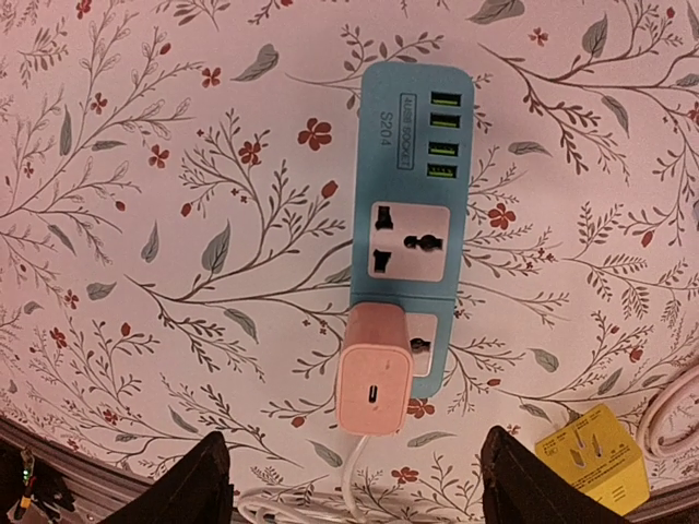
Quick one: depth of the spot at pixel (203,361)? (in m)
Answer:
0.220 metres.
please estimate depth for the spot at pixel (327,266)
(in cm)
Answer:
19.8 centimetres.
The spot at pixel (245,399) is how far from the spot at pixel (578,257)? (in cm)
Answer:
22.1 centimetres.
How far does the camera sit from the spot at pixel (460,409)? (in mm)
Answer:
214 millimetres.
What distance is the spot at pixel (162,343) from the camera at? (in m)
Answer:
0.220 metres.
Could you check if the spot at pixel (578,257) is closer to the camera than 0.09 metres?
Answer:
No.
